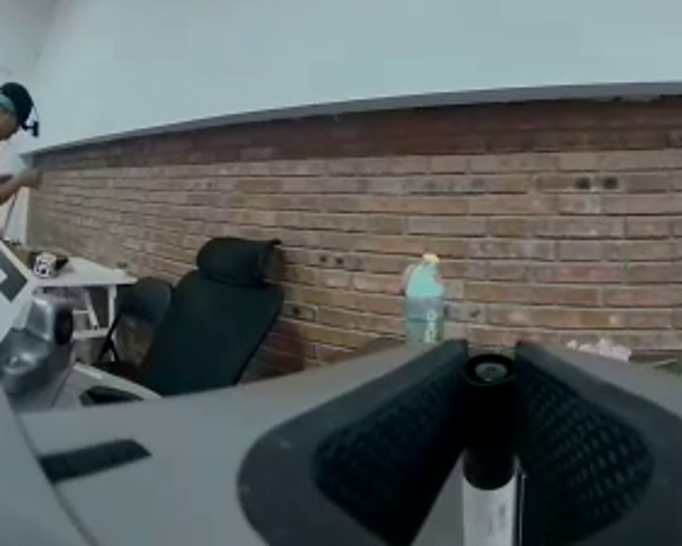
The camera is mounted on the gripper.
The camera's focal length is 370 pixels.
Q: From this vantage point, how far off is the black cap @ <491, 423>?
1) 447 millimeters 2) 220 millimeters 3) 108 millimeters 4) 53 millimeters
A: 3
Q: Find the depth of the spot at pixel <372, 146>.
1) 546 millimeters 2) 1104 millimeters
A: 2
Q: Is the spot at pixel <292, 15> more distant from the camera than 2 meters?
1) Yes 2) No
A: 2
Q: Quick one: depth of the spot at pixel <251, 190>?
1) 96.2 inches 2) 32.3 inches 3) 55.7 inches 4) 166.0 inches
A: 3
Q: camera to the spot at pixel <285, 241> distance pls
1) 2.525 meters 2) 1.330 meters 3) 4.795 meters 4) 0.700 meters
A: 2
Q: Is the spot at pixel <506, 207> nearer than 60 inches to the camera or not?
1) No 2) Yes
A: 2
